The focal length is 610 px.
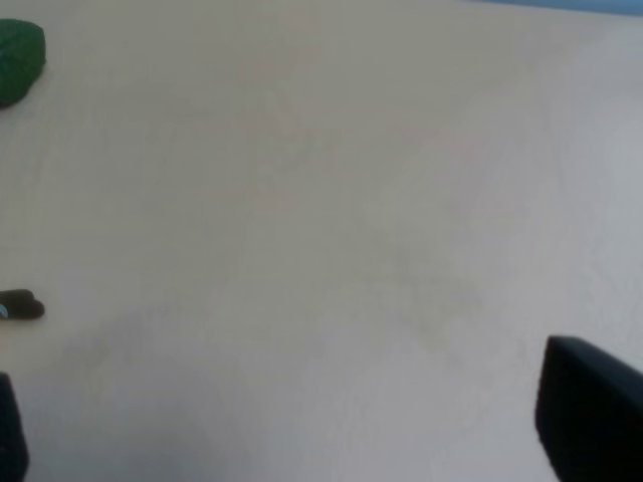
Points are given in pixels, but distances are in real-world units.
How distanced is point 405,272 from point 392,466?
5.40 inches

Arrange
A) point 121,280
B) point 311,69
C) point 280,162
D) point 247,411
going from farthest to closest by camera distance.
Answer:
1. point 311,69
2. point 280,162
3. point 121,280
4. point 247,411

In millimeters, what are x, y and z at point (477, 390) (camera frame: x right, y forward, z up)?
(96, 395, -87)

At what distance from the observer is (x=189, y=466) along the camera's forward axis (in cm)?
36.1

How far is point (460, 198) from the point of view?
485 mm

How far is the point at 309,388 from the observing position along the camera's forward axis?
391mm

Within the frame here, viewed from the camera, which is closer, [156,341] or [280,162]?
[156,341]

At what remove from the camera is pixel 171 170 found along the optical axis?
0.488 m

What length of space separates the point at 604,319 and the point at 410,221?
5.95 inches

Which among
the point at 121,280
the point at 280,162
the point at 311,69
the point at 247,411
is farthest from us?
the point at 311,69

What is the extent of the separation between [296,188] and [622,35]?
374 mm

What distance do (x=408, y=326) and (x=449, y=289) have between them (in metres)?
0.044

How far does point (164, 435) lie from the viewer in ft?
1.217

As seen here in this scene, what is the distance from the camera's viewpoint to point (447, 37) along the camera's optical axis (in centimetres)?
59.5

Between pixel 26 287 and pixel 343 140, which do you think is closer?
pixel 26 287

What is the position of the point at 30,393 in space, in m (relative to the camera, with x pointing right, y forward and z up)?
(-0.182, 0.382, -0.085)

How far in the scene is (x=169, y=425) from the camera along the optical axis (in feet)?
1.228

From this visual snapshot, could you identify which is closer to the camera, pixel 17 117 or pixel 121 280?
pixel 121 280

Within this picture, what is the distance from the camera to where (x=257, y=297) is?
42.7cm

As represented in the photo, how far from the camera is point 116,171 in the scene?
19.10 inches

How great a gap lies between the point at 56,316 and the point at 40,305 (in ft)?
0.043

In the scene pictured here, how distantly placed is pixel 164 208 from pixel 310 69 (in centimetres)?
19.6

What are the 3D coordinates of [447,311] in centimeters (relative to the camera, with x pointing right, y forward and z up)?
(8.3, 42.6, -4.0)
